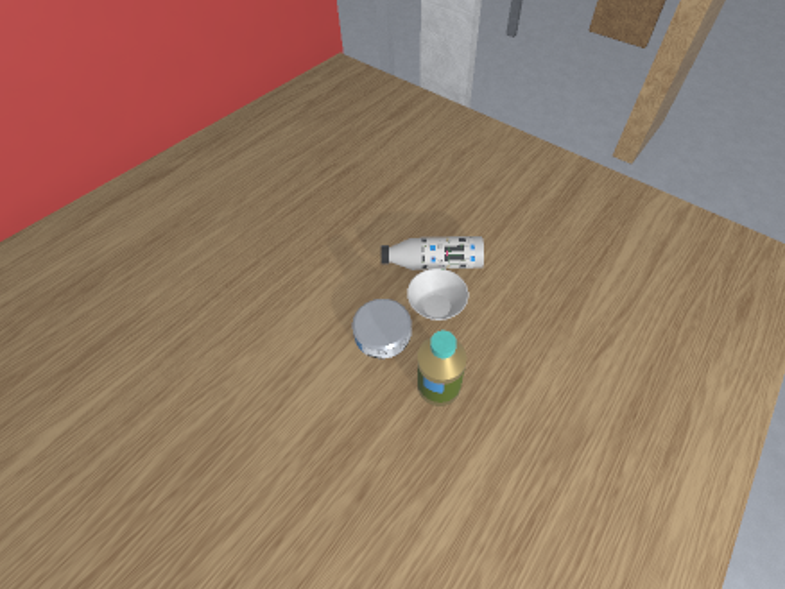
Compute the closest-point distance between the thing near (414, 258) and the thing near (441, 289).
about 17 mm
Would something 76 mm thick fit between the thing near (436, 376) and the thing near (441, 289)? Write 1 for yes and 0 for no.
0
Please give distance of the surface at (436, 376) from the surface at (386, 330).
about 127 mm
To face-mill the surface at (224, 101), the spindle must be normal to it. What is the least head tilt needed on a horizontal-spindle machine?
about 0 deg
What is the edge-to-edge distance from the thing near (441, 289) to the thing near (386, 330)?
about 9 mm
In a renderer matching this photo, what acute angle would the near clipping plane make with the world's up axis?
about 57 deg
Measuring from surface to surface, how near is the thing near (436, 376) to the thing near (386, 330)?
about 41 mm
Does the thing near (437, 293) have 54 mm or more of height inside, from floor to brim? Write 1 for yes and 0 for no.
0
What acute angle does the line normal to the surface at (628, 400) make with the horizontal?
about 90 deg
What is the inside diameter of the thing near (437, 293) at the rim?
about 89 mm
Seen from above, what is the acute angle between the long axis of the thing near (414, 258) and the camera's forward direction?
about 87 deg
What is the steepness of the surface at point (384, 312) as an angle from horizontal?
about 0 deg
